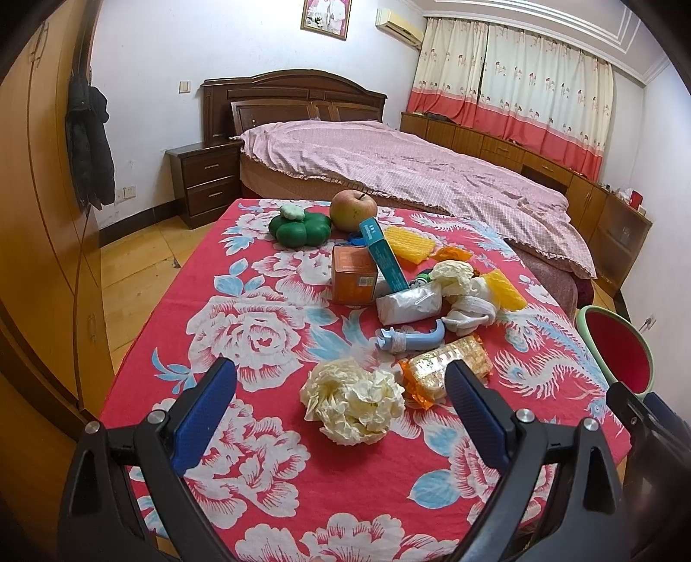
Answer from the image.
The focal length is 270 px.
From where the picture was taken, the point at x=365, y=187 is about 98.6 centimeters away.
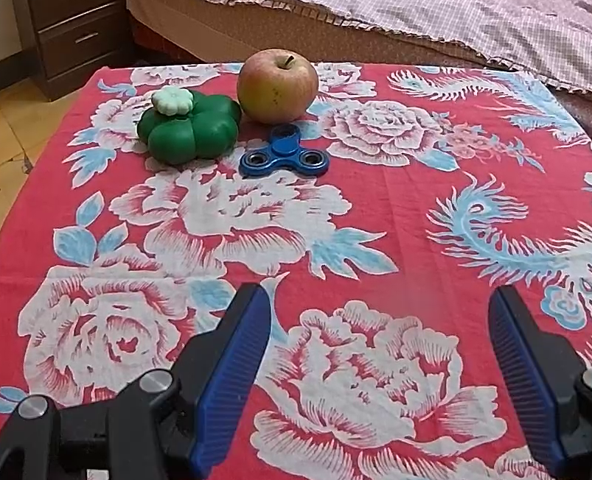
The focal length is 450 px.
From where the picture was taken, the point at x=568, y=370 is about 7.4 centimeters away.
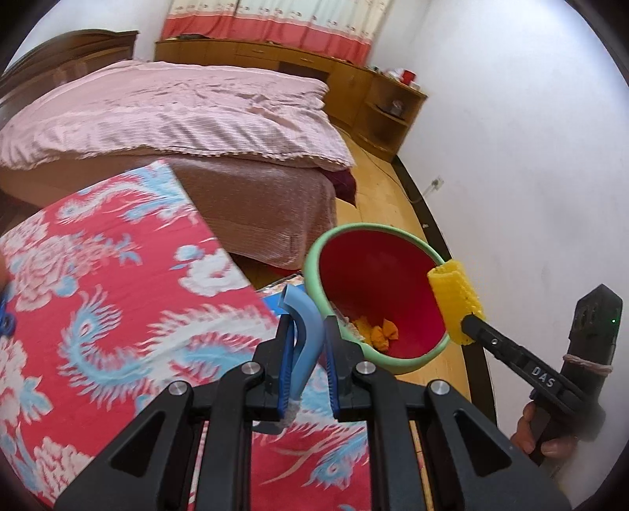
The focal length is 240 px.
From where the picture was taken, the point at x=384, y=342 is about 47.6 centimeters away.
